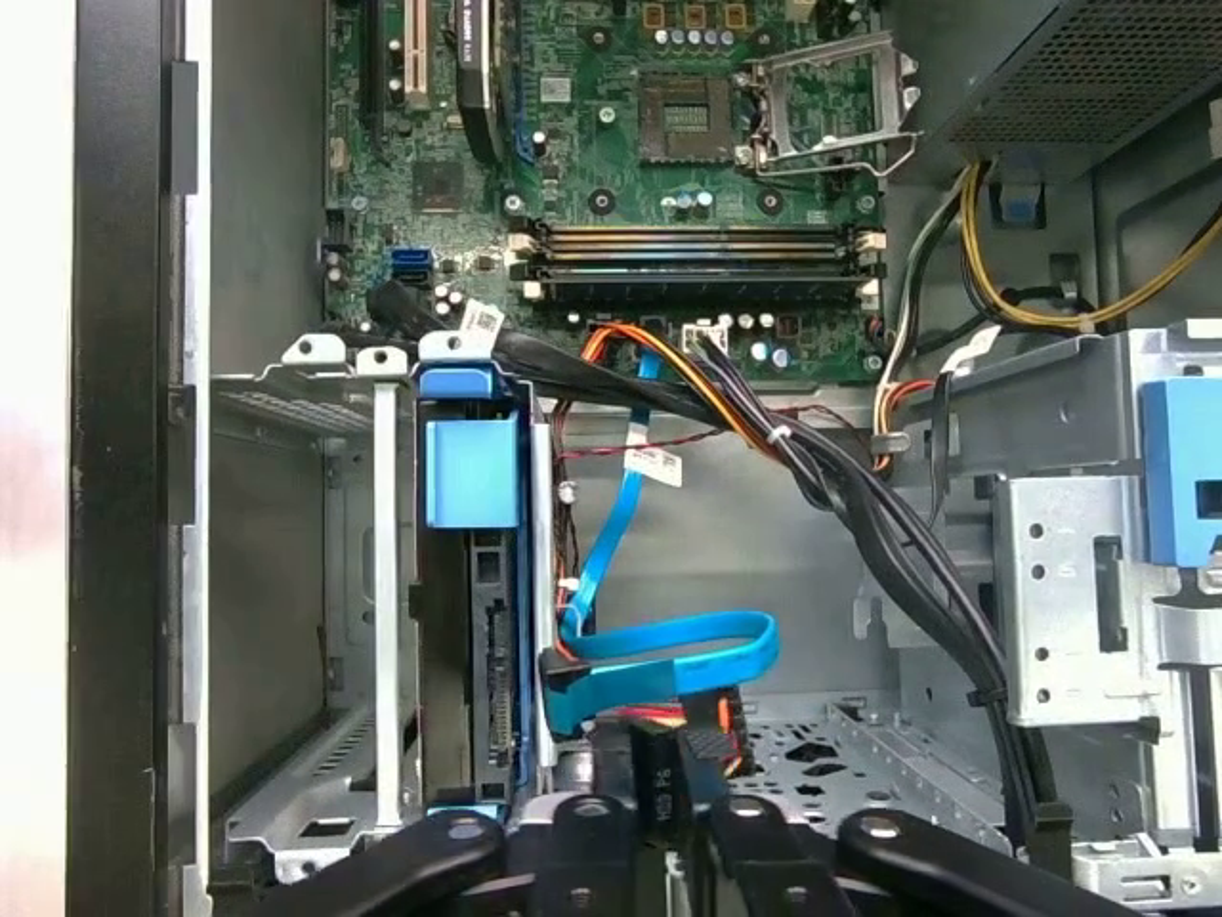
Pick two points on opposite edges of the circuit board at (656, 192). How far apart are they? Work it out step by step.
True size ≈ 24.2 cm
Endpoints: (330, 190), (879, 194)
Size in pixels = √((879 − 330)² + (194 − 190)²) = 549 px
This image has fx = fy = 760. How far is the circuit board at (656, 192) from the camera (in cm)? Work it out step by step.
Depth = focal length × true size / size in pixels = 760 × 24.2 / 549 = 33.5 cm
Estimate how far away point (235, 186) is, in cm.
22.9
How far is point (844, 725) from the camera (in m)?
0.324
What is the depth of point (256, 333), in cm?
24.2
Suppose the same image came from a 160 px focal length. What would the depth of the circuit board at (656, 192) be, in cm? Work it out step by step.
Depth = focal length × true size / size in pixels = 160 × 24.2 / 549 = 7.1 cm
